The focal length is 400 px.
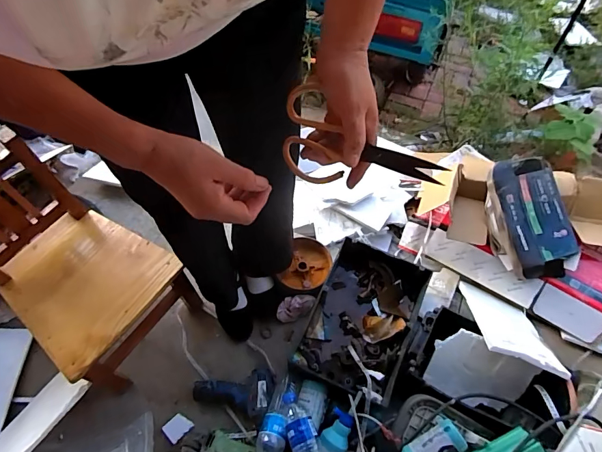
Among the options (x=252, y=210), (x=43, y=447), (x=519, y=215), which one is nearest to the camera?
(x=252, y=210)

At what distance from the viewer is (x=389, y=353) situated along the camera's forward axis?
3.211ft

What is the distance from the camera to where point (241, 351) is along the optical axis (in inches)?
40.98

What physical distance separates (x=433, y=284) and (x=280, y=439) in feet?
1.924

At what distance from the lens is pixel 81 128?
38.5cm

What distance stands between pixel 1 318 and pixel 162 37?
44.49 inches

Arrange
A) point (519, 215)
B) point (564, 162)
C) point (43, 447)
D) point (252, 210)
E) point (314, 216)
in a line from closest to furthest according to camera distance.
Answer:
point (252, 210) → point (43, 447) → point (519, 215) → point (314, 216) → point (564, 162)

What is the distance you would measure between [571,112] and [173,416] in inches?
75.41

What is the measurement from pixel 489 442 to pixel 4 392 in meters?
1.137

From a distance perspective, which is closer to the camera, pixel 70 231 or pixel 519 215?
pixel 70 231

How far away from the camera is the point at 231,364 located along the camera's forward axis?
101.5cm

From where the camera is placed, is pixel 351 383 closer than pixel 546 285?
Yes

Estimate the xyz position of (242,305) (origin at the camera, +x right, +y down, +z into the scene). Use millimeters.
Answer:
(-157, 214, 1063)

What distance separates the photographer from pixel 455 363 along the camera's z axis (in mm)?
978

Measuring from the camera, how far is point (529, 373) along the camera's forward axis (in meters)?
0.937

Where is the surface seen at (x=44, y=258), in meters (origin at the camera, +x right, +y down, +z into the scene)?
(-0.593, 0.077, 0.911)

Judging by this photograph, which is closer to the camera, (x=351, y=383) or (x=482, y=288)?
(x=351, y=383)

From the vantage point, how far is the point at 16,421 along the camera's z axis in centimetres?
92.4

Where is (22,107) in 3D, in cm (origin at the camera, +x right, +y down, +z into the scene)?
(-25.5, -10.8, 36.8)

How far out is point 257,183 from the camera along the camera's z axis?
1.454 feet

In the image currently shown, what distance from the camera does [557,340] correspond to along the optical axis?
107.9 centimetres

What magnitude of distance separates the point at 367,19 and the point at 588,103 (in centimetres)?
217.7

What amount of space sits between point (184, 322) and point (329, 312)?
1.278ft
